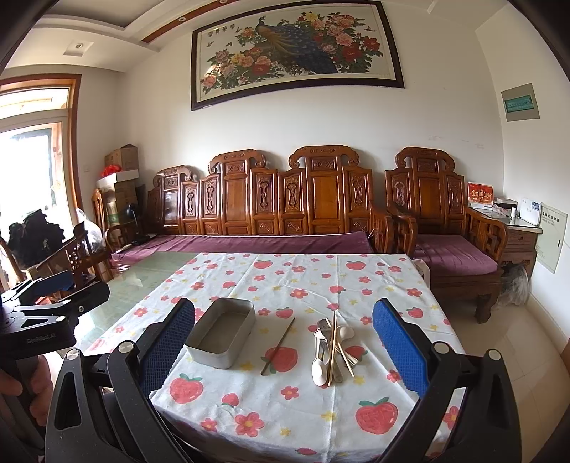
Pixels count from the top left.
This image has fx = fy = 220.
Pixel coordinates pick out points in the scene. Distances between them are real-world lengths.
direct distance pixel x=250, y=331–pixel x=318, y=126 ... 1.5 meters
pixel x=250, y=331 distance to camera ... 0.5 meters
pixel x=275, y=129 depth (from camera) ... 1.6 meters
